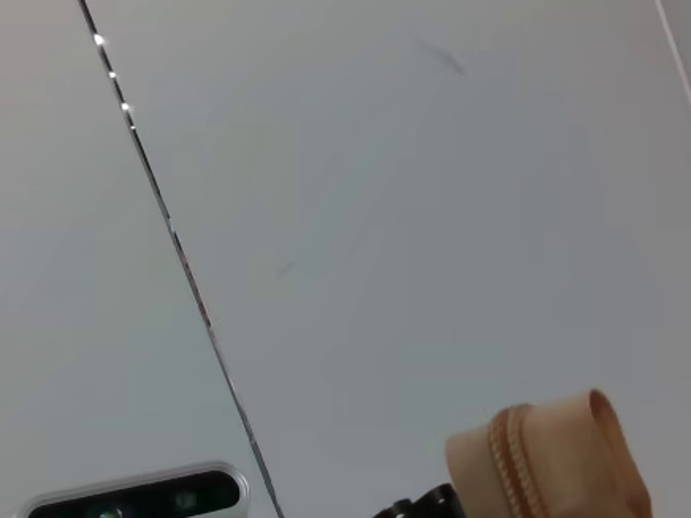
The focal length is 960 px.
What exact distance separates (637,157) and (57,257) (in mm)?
445

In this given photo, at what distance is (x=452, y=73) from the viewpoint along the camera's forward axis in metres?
0.732

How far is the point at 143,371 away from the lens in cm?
69.9

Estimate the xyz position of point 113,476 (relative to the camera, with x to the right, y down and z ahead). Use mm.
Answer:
(-171, 160, 697)

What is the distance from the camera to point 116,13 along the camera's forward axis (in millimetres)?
688

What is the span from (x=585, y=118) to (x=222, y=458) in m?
0.379

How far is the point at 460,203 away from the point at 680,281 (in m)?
0.188

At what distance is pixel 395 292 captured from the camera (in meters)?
0.730

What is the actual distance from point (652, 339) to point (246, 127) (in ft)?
1.173

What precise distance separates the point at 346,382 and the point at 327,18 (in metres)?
0.271

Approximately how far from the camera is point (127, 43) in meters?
0.690

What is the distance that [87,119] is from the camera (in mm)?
687

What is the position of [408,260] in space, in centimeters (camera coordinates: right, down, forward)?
(4.8, 0.1, 73.1)

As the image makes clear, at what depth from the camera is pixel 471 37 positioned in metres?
0.734

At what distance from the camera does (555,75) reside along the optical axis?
2.446ft

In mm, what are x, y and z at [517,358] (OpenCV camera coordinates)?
(134, 78, 749)

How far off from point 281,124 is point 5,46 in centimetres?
20.0

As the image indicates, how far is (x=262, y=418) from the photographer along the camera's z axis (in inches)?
28.17
